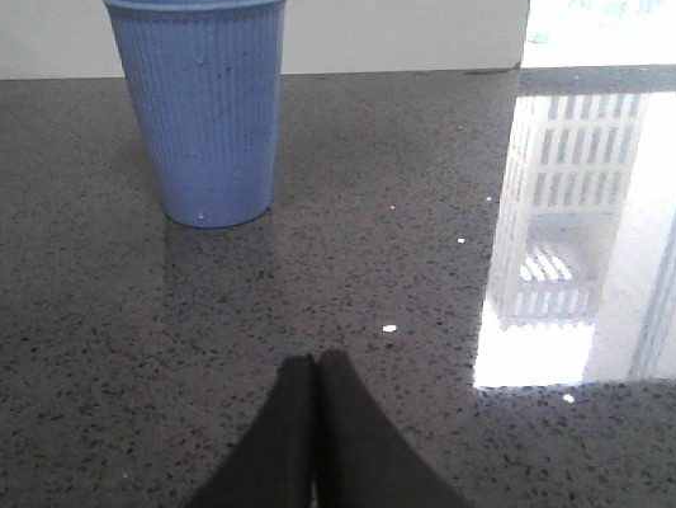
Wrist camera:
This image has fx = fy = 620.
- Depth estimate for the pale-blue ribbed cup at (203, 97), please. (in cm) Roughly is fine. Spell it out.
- twenty-six centimetres
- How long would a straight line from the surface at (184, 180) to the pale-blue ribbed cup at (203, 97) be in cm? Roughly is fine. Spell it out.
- four centimetres
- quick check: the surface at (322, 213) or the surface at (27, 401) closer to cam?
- the surface at (27, 401)
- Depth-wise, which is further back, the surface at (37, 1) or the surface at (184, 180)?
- the surface at (37, 1)
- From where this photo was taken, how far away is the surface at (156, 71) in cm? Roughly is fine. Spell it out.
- twenty-five centimetres
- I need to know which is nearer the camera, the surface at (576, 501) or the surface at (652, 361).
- the surface at (576, 501)
